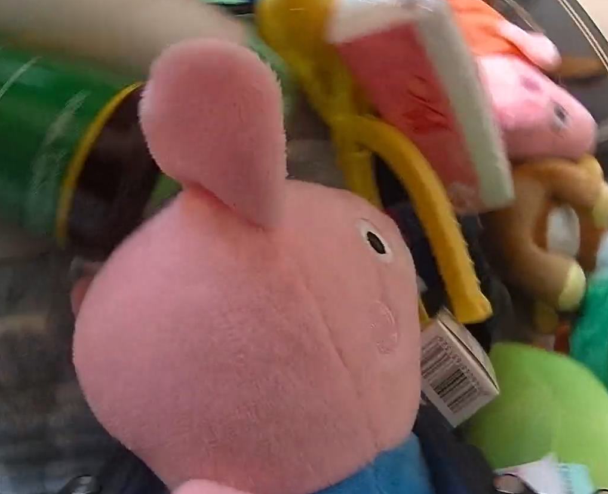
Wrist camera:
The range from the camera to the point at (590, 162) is 20.6 cm.
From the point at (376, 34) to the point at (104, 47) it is 9.3 cm.
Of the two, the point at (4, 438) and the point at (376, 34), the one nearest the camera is the point at (4, 438).
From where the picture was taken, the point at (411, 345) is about 8.8 cm away.
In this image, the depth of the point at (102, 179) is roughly 7.6 cm.
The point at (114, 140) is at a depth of 7.6 cm.
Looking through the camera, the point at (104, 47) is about 10.1 cm away.
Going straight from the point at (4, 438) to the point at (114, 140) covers 9.9 cm.
